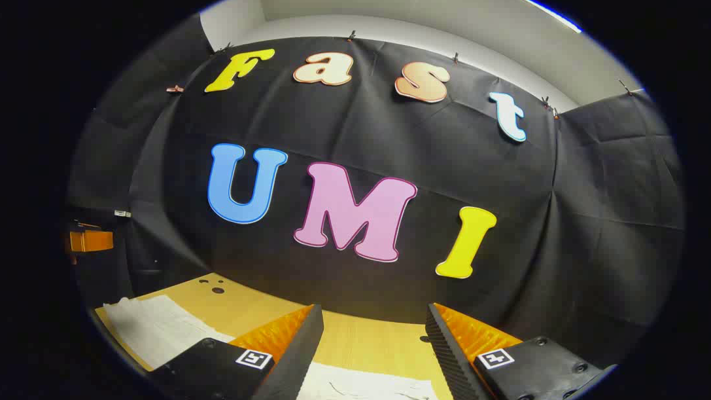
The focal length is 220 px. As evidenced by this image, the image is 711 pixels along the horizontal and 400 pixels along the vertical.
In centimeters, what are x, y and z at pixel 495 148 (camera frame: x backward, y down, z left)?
(-67.4, -24.8, -54.3)

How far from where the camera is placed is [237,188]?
68.3 cm

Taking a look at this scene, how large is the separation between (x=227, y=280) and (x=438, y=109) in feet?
4.028

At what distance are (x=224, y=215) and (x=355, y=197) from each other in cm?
50.2

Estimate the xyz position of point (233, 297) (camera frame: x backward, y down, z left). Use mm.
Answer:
(-665, 431, 515)

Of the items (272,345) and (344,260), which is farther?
(344,260)

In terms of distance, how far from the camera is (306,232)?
681mm

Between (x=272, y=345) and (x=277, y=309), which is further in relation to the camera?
(x=277, y=309)

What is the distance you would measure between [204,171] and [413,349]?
1.092 metres

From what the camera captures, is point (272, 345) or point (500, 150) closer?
point (272, 345)

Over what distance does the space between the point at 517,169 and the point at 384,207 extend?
0.599 meters

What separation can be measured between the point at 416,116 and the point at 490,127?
325mm

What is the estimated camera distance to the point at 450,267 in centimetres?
67.7

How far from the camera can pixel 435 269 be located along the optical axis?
0.685 meters

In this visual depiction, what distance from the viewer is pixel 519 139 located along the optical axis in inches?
26.79

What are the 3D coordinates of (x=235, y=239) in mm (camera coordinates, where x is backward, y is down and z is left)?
(-707, 163, 472)

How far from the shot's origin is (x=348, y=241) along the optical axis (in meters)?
0.680

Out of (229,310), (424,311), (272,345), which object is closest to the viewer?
(272,345)

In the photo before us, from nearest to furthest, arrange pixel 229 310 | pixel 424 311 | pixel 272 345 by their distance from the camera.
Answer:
pixel 272 345, pixel 229 310, pixel 424 311

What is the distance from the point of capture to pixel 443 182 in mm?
675

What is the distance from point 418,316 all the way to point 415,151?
0.734 meters

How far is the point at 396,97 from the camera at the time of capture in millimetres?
682

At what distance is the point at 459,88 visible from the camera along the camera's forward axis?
680mm
